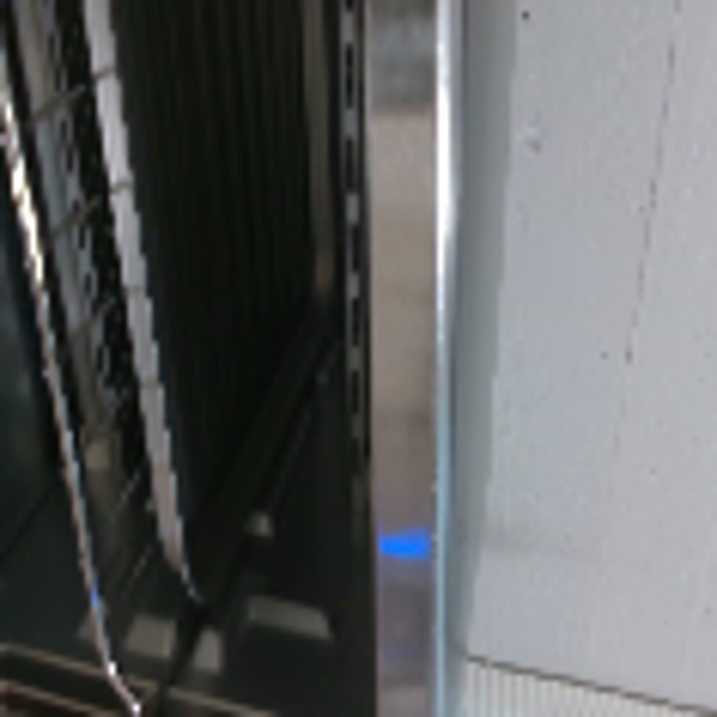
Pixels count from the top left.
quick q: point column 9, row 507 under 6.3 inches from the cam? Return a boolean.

False

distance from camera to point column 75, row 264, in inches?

12.9 inches

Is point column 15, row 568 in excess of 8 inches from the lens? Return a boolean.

True

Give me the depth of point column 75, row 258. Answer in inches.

12.9 inches

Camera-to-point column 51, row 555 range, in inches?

12.7 inches

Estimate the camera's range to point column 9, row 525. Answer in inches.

12.9 inches

